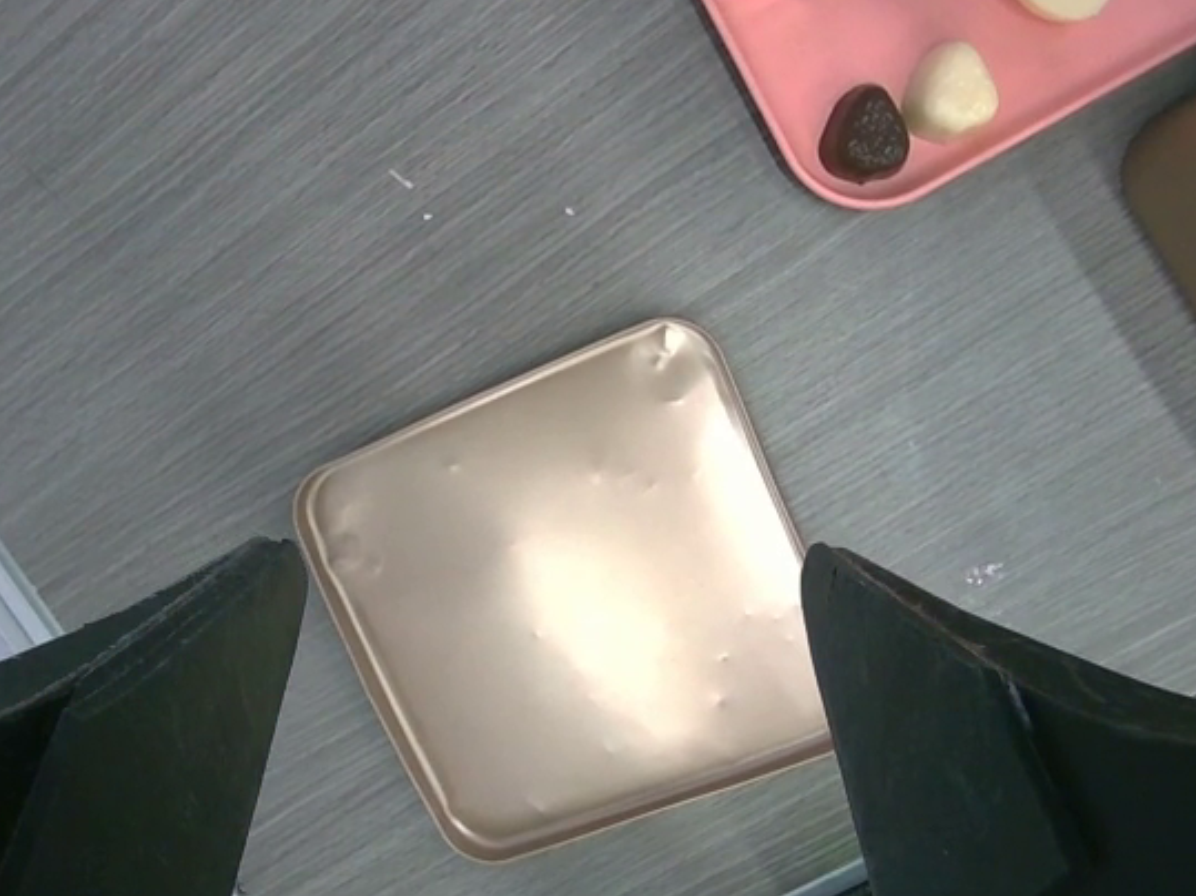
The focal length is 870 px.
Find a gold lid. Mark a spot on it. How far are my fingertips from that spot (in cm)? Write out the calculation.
Where the fingertips would meet: at (550, 557), depth ≈ 14.9 cm
Gold lid: at (569, 604), depth ≈ 35.6 cm
Ahead = object depth − fingertip depth = 35.6 − 14.9 = 20.7 cm
Right of the fingertips ≈ 0.3 cm
Down from the fingertips ≈ 4.4 cm
Straight-line distance = √(ahead² + right² + down²) = √(20.7² + 0.3² + 4.4²) = 21.2 cm
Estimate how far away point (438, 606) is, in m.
0.363
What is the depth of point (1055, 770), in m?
0.074
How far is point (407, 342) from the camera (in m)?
0.348
